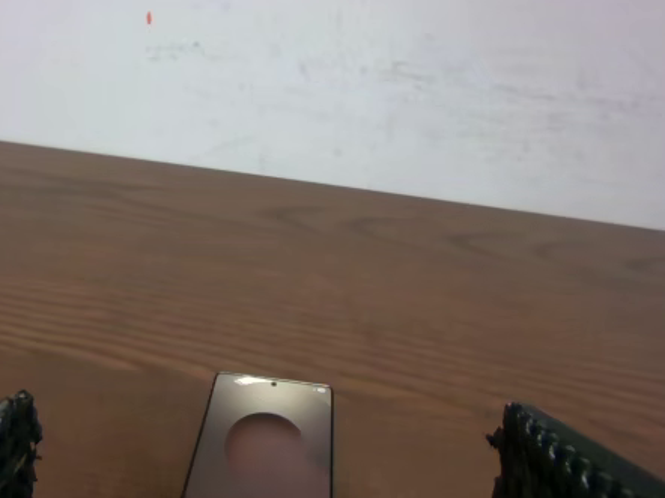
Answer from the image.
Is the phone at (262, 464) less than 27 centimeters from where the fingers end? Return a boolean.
true
